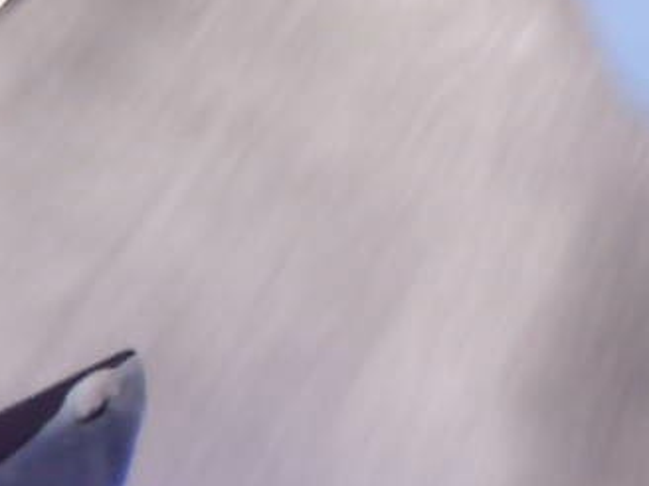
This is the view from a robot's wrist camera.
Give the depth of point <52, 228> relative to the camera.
The depth is 28.7cm.

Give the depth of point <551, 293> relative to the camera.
The depth is 23.0cm.

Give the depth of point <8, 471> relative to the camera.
The depth is 8.2cm.

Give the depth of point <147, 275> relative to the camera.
The depth is 27.2cm.

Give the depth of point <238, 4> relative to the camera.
The depth is 29.2cm.

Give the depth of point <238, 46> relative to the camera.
The depth is 28.7cm.

